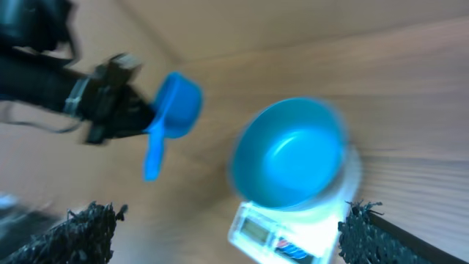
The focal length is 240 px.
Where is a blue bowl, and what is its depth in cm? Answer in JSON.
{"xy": [287, 160], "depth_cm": 38.9}
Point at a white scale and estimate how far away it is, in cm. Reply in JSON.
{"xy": [282, 237], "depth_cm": 34.3}
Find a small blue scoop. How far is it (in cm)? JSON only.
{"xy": [176, 105], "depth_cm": 29.8}
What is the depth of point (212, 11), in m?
0.66
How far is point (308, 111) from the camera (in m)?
0.35
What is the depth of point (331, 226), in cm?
31.1
